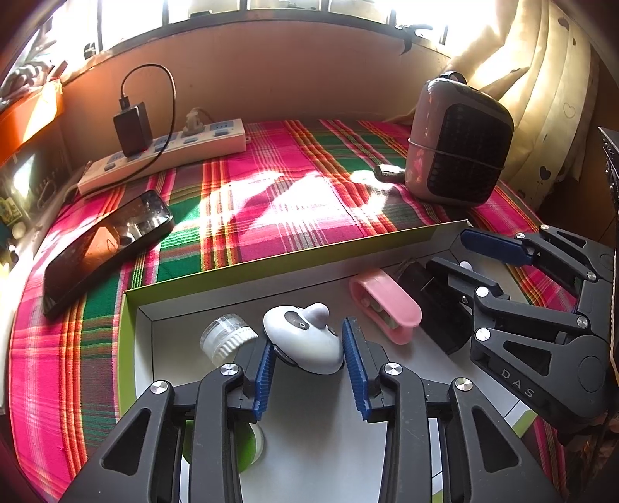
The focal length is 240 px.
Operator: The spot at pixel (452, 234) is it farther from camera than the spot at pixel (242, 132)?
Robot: No
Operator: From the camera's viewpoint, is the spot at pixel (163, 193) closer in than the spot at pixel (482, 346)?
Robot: No
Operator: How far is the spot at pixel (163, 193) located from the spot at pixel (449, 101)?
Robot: 29.4 centimeters
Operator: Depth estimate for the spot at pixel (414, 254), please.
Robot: 16.4 centimeters
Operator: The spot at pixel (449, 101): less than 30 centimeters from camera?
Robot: Yes
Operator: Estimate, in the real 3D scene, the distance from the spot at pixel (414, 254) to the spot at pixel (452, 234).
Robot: 4.0 centimeters
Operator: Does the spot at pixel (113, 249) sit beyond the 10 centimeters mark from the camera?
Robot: Yes
